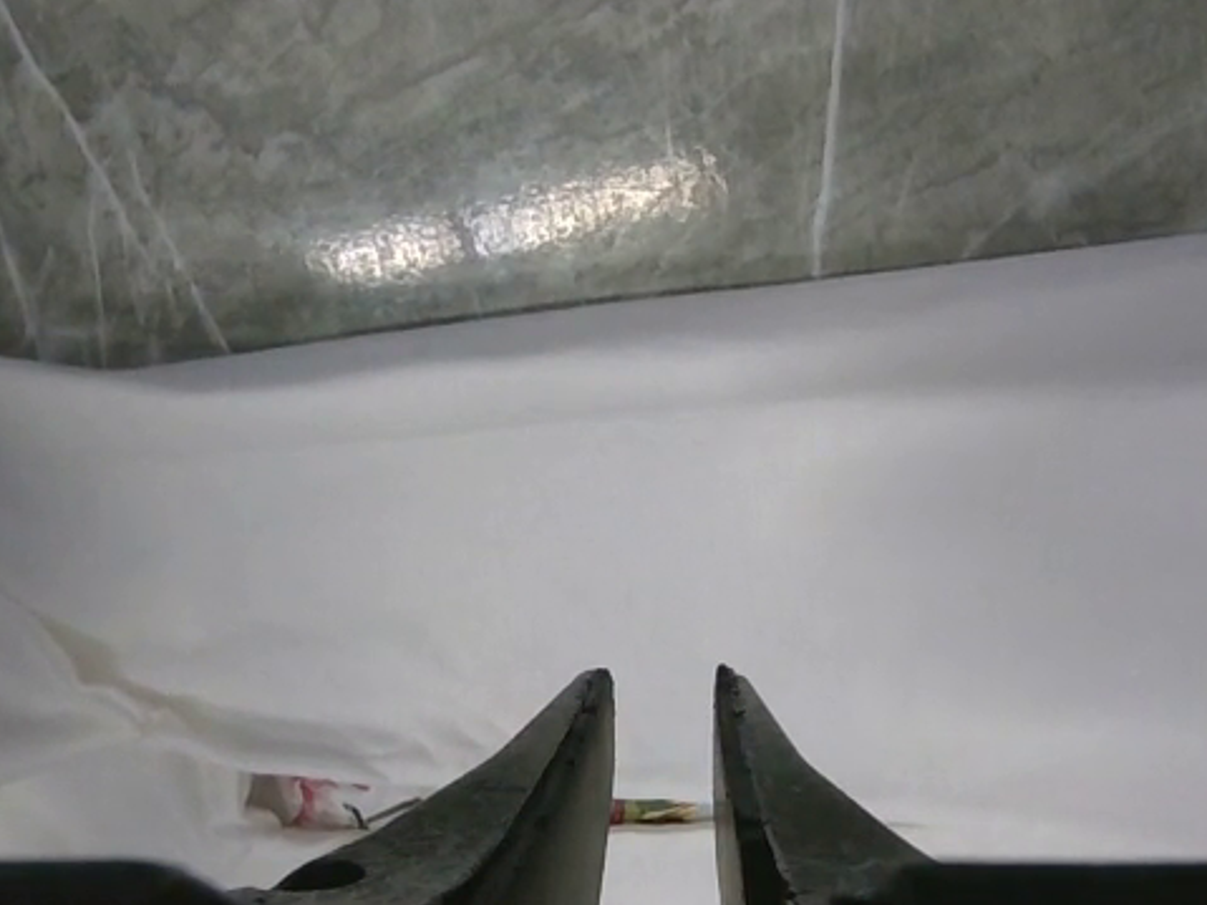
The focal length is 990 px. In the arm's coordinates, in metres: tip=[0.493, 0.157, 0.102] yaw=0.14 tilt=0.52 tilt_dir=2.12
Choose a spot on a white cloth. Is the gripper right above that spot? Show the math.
White cloth: pixel (1087, 550)
Where the gripper would land: (760, 513)
Offset right in the image ≈ 0.071 m
Offset up in the image ≈ -0.004 m
Image right, in the arm's axes = (cos(yaw), sin(yaw)) = (cos(0.14), sin(0.14)) = (0.990, 0.140)
Image up, in the arm's axes = (-sin(yaw), cos(yaw)) = (-0.140, 0.990)
Move = offset right × image right + offset up × image up = 0.071 × (0.990, 0.140) + (-0.004) × (-0.140, 0.990) = (0.071, 0.006) m
New position = tip + move = (0.493, 0.157) + (0.071, 0.006) = (0.564, 0.163) m
Distance to move = √(0.071² + 0.006²) = 0.071 m
Lined up (within 0.02 m)? 0.071 ≥ 0.02, so no
